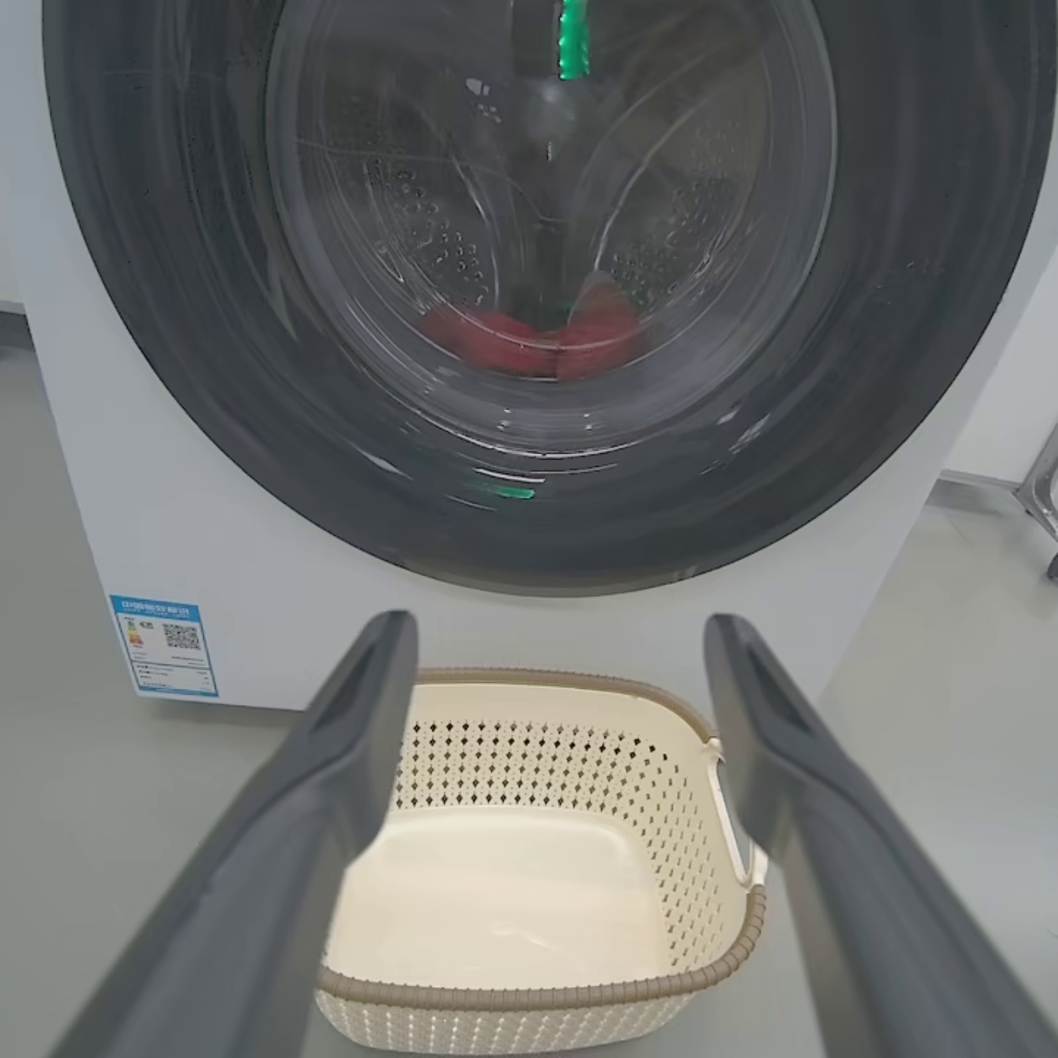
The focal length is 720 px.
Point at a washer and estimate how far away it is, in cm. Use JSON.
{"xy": [512, 276], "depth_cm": 46.0}
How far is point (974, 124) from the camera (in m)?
0.322
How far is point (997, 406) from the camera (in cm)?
105.5
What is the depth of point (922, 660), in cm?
83.4
